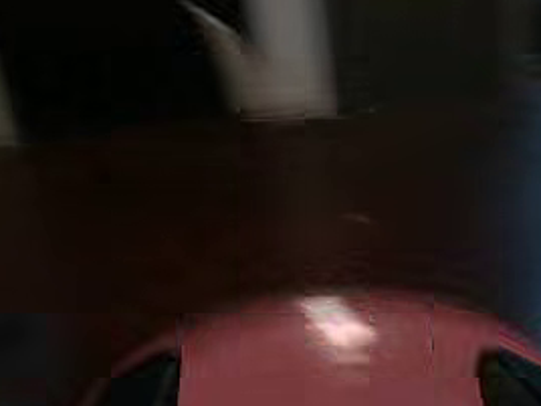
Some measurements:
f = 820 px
Give me the depth of the spot at pixel <539, 356>.
A: 0.332 m
B: 0.487 m
A

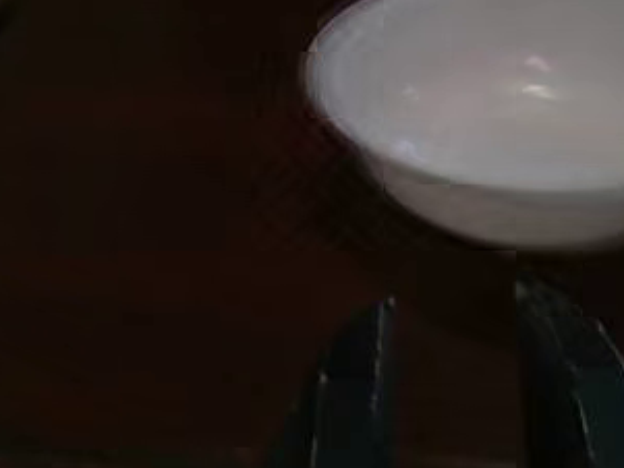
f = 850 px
Give me the depth of the white bowl located at <537, 104>.
A: 0.301 m
B: 0.623 m
A

